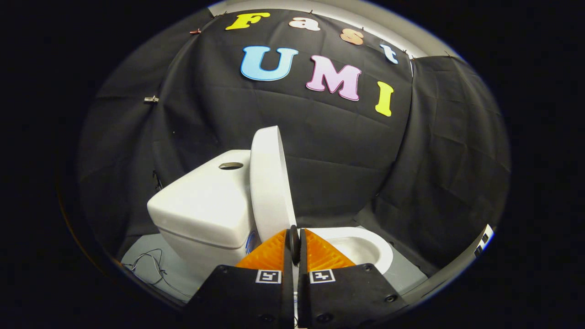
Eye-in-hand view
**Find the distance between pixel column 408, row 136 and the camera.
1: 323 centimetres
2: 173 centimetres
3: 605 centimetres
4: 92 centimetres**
4

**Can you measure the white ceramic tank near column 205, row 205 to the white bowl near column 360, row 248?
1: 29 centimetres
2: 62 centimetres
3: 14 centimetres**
2

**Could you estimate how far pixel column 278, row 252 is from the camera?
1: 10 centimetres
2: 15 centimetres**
1

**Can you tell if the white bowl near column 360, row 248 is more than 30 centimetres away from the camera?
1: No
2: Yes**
2

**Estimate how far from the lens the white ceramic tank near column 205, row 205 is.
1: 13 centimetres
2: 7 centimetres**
1

